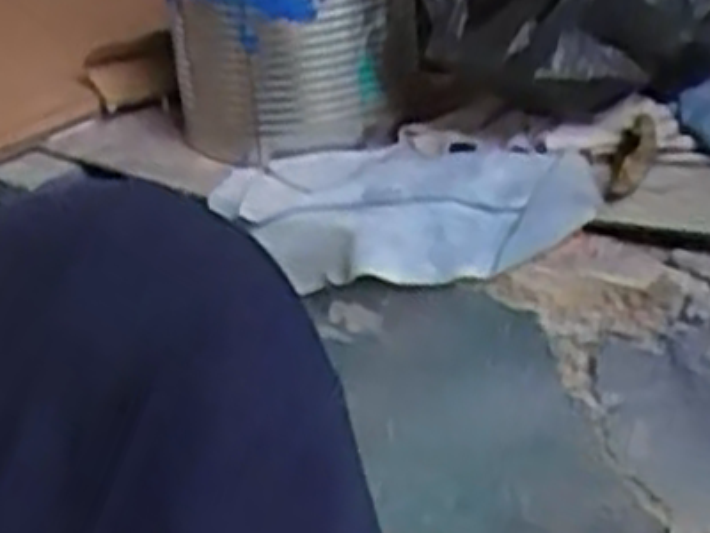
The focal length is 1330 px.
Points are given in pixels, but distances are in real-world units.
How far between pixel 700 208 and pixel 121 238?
359 mm

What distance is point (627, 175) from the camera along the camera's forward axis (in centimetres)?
70.8

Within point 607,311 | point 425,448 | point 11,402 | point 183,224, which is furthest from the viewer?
point 425,448

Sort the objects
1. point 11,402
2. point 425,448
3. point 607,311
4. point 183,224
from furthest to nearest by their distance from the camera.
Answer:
point 425,448 → point 607,311 → point 183,224 → point 11,402

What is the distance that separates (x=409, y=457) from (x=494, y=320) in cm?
11.6

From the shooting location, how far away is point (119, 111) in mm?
870

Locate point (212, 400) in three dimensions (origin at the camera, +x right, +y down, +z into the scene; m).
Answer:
(-0.044, 0.042, 0.414)

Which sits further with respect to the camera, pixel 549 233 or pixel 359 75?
pixel 359 75

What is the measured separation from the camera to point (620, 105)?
0.74m

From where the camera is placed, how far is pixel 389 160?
77.1cm

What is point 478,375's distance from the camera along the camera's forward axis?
0.73m

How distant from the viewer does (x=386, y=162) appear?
0.77 metres

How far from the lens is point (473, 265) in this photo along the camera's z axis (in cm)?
69.4

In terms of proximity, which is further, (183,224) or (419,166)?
(419,166)

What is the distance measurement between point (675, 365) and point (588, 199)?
9.7cm

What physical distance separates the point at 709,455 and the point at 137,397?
0.40m

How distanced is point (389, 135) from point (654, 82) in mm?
159

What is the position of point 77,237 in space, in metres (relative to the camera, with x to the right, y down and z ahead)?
(-0.091, -0.010, 0.431)

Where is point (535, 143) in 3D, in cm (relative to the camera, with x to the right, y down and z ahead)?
(10.2, -7.0, 76.2)

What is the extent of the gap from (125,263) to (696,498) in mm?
408

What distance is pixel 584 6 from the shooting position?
710mm

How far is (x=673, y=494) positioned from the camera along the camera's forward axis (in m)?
0.73
